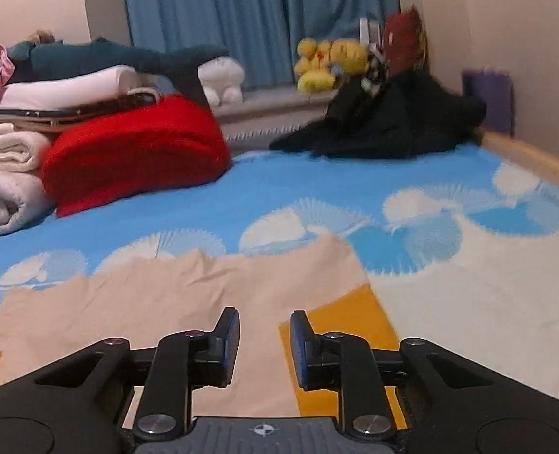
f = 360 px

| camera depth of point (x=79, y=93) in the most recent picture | 0.970 meters |
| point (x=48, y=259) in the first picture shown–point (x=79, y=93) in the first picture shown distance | 0.554 meters |
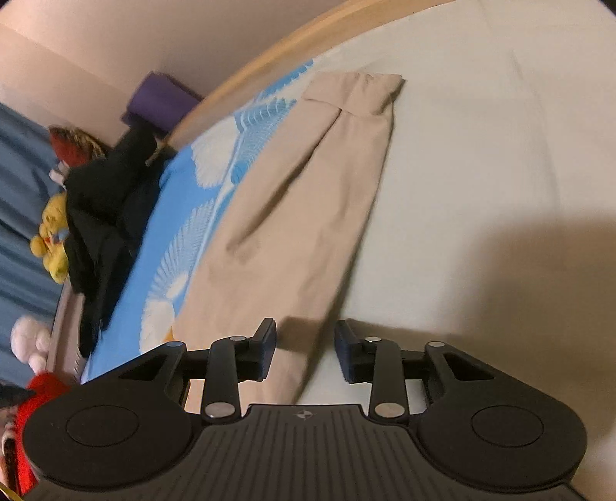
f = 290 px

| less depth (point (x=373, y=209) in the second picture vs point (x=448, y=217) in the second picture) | Point (x=448, y=217) in the second picture |
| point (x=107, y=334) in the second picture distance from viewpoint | 0.612 meters |
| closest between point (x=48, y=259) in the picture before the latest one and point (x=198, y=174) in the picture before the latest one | Point (x=48, y=259) in the picture before the latest one |
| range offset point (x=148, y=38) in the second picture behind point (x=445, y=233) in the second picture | 0.531 meters |
